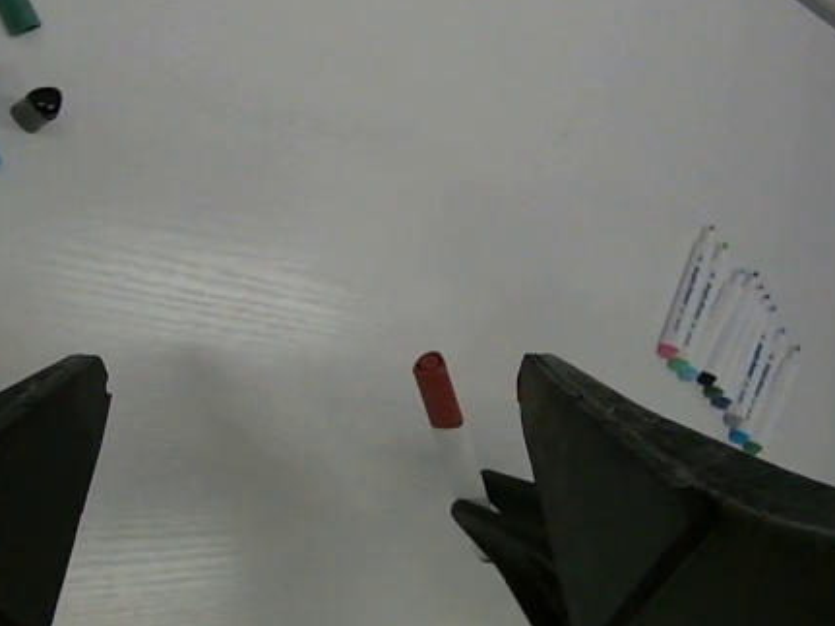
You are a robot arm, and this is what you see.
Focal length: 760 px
**Would the red cap @ column 436, row 390 remain out ahead of the end effector after it moves 10 cm forward?**
No.

**What's the horizontal offset of the red cap @ column 436, row 390 from the tool tip in this view, in cm? Roughly is fine.**
Right by 4 cm.

